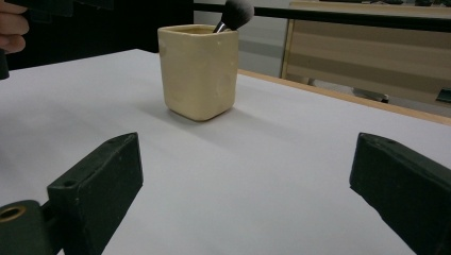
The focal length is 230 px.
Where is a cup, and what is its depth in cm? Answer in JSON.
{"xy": [197, 72], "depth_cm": 26.3}
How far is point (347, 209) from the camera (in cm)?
18.7
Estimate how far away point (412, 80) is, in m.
1.155
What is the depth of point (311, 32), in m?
1.344
